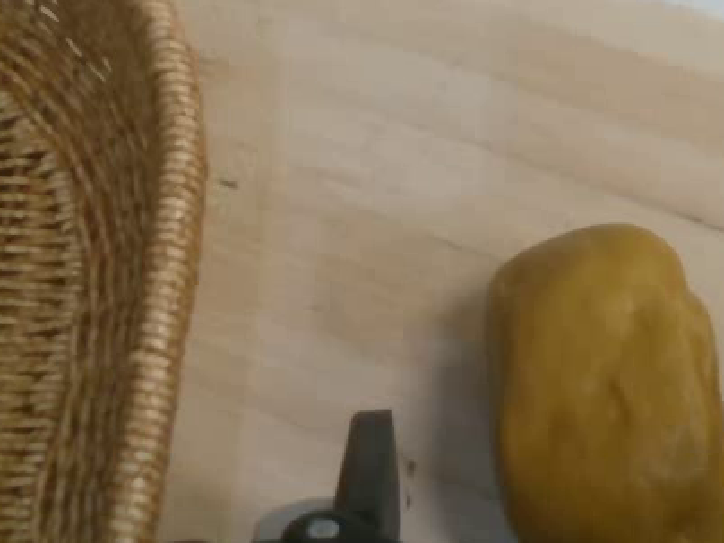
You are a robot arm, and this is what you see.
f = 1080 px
Pixel (128, 287) appears at a camera distance of 29.4 centimetres.
Seen from the camera, pixel (133, 386) lies at a depth of 21.6 centimetres.
The straight-line distance between pixel (128, 287) and pixel (133, 386) is 8.2 centimetres.
From where the picture was taken, pixel (56, 167) is about 31.6 centimetres away.
Along the camera's viewing axis, pixel (190, 411) is 29.3 centimetres out.
In this image, the depth of pixel (271, 402) is roughly 29.3 centimetres.
Along the camera's viewing axis, pixel (29, 128) is 32.2 centimetres out.
The z-distance from the camera to pixel (312, 160) is 32.1 centimetres.
